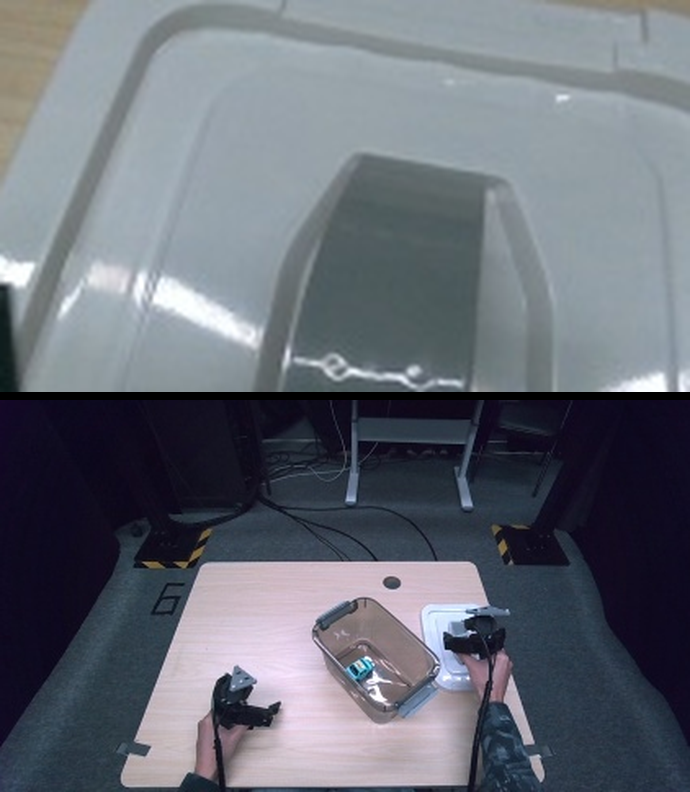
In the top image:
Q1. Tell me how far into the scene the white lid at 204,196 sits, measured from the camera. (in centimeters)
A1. 17.3

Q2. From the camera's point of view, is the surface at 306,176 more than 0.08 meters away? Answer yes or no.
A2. yes

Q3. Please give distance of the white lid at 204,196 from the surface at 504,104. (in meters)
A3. 0.073

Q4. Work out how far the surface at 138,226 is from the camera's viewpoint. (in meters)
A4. 0.167

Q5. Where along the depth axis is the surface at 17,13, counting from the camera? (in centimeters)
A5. 20.4

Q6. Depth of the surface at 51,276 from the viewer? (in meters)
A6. 0.158

